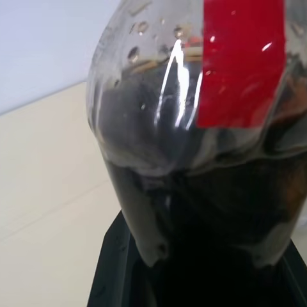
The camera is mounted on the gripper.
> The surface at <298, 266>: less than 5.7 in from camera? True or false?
true
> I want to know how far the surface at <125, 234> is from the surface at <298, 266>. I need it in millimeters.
46 mm
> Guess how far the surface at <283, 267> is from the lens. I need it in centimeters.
5.9 cm
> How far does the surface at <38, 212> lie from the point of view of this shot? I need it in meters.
0.234 m
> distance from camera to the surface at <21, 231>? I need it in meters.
0.220 m
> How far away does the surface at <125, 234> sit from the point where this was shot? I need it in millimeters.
65 mm
